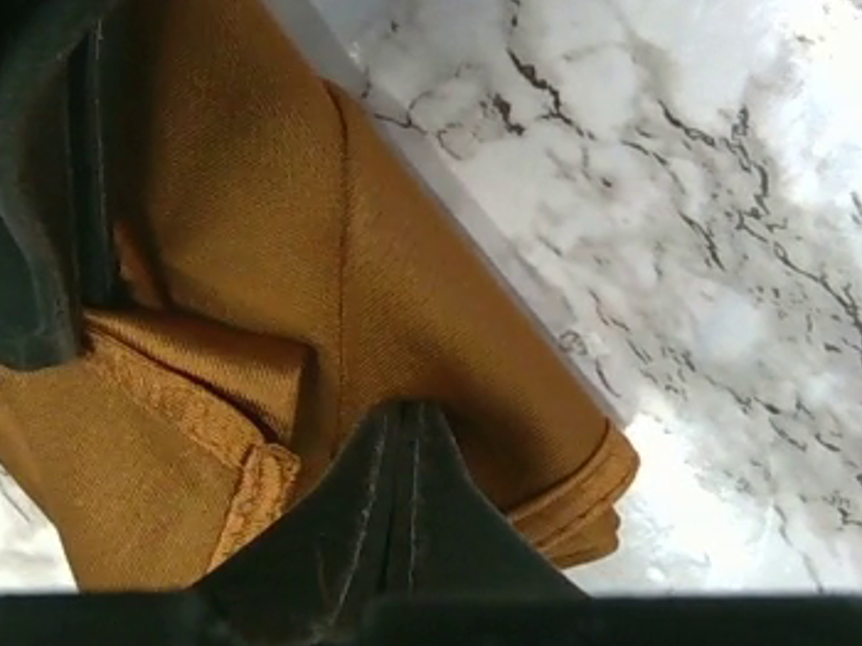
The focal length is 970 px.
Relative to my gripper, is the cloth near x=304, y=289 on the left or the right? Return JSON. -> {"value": "left"}
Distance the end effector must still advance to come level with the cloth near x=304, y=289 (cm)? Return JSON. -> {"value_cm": 1.6}
